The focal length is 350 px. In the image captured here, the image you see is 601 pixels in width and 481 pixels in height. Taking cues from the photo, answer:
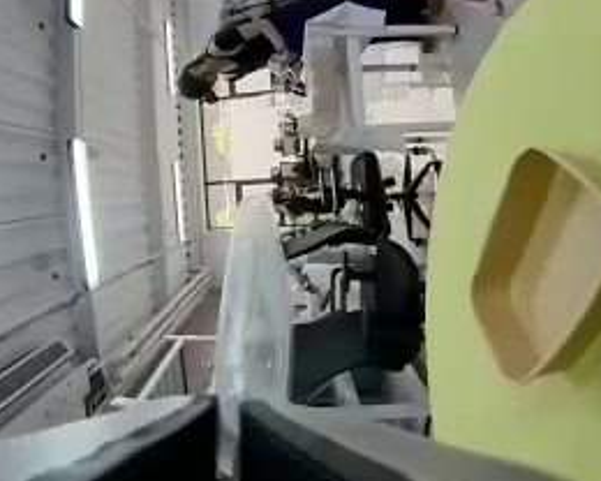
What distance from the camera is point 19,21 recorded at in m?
2.010

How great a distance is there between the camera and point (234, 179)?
5.035 metres

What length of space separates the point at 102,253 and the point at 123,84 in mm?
2280

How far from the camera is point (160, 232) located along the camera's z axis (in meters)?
4.768

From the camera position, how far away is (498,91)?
1.096ft

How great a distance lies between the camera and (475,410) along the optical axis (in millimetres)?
403

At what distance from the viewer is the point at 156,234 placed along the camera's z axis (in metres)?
4.768

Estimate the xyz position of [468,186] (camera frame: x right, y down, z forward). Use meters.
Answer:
(0.206, -0.065, 0.425)

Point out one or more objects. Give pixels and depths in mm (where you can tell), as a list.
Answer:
- thin clear packet (246, 304)
- tray (542, 264): 286 mm

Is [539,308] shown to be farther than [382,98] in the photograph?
No

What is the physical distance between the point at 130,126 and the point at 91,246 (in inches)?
93.51

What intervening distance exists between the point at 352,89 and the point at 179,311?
3.945m

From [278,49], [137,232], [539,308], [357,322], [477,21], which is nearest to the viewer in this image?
[539,308]

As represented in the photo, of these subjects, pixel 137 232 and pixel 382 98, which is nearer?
pixel 382 98

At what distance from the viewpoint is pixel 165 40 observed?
4.489 m

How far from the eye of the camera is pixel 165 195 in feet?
15.691

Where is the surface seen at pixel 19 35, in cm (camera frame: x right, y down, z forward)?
(-221.2, -171.2, 203.2)

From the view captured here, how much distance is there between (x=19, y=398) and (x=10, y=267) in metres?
0.994
